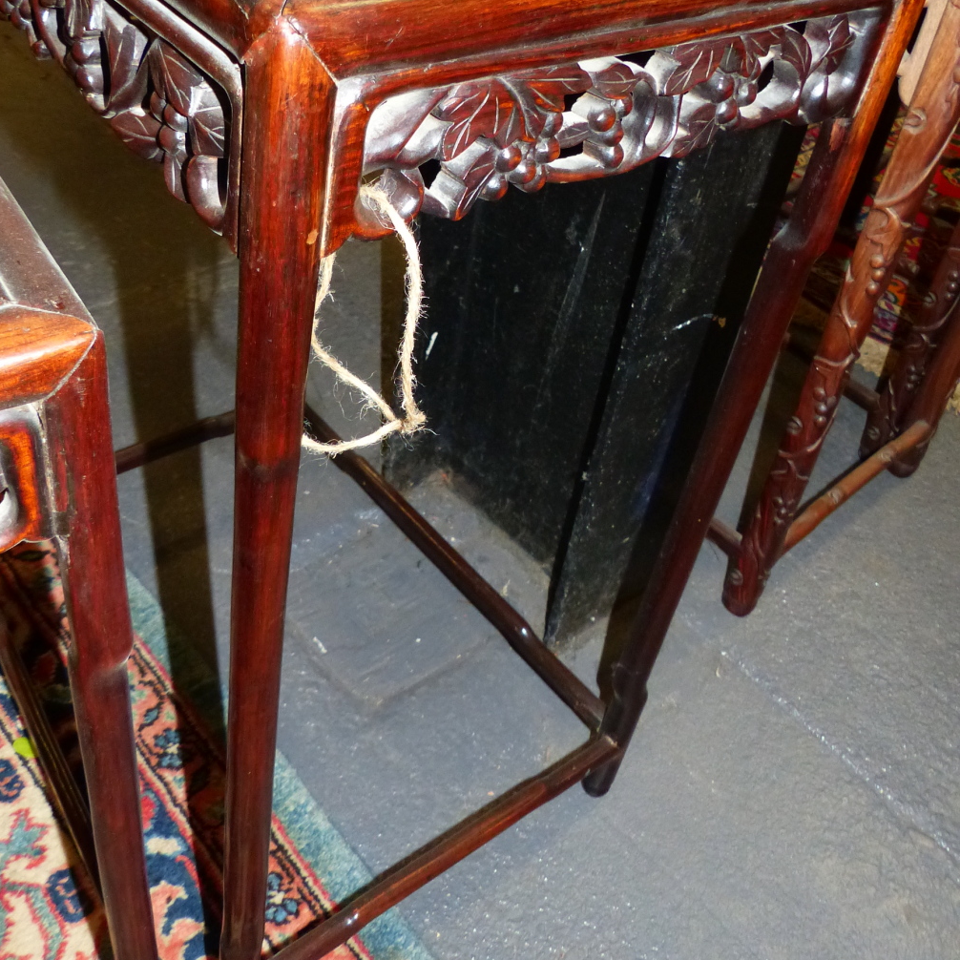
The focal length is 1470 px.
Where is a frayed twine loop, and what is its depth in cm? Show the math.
Position in the image: (406, 344)
Edge pixels: (364, 446), (383, 191)
Size in pixels = √((383 − 364)² + (446 − 191)²) = 256 px
True size ≈ 13.5 cm
Distance from the camera = focal length × true size ÷ size in pixels = 1470 × 13.5 ÷ 256 = 77.5 cm
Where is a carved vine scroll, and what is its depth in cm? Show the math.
Position in the image: (598, 116)
Edge pixels: (365, 167), (845, 56)
Size in pixels = √((845 − 365)² + (167 − 56)²) = 493 px
True size ≈ 24.9 cm
Distance from the camera = focal length × true size ÷ size in pixels = 1470 × 24.9 ÷ 493 = 74.2 cm
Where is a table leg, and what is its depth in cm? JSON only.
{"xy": [748, 379], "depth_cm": 100.6}
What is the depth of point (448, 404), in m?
1.50
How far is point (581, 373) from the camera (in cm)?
128.3
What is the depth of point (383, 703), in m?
1.31
